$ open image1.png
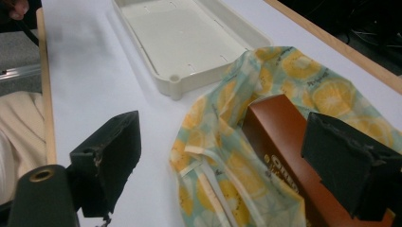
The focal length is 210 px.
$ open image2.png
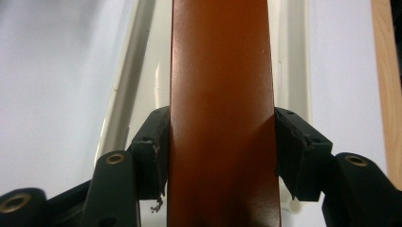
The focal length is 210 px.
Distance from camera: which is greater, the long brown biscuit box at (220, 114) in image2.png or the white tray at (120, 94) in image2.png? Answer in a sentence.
Between the long brown biscuit box at (220, 114) in image2.png and the white tray at (120, 94) in image2.png, the one lying at greater depth is the white tray.
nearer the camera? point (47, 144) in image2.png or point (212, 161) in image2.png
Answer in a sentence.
Measured from the camera, the closer of point (47, 144) in image2.png and point (212, 161) in image2.png is point (212, 161) in image2.png.
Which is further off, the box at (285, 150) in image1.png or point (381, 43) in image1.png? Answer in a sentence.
Between point (381, 43) in image1.png and the box at (285, 150) in image1.png, the one that lies farther from the camera is point (381, 43) in image1.png.
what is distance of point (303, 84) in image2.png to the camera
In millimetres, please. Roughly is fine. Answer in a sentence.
Point (303, 84) in image2.png appears at a camera distance of 235 millimeters.
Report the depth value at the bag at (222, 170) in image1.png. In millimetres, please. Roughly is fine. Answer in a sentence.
In camera coordinates, the bag at (222, 170) in image1.png has a depth of 212 millimeters.
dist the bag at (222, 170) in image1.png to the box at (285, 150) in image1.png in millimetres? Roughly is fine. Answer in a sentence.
Measured in 3D, the distance from the bag at (222, 170) in image1.png to the box at (285, 150) in image1.png is 65 millimeters.
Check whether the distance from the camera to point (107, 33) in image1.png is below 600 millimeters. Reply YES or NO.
YES.
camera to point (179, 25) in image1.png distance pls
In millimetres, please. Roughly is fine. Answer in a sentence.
Relative to the camera, point (179, 25) in image1.png sits at a depth of 427 millimeters.
